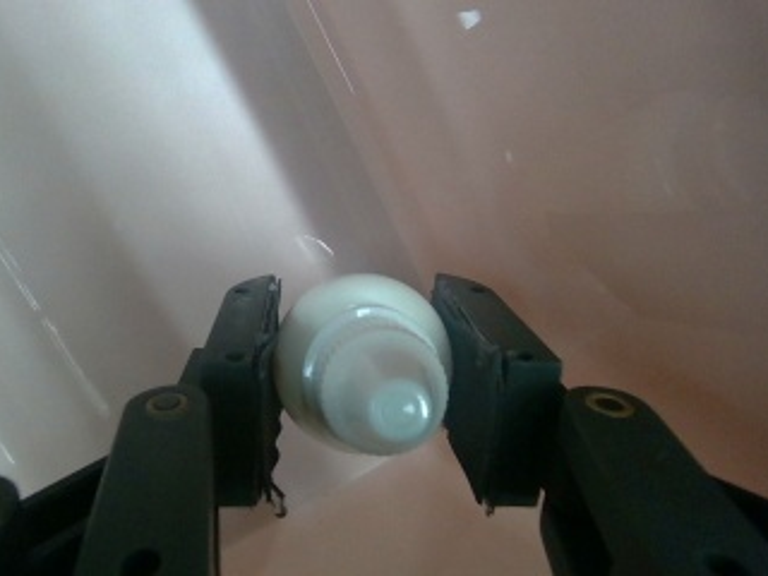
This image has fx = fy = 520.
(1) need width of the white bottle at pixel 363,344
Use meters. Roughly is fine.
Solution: 0.03m
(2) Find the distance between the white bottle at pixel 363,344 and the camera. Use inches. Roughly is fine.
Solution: 3in
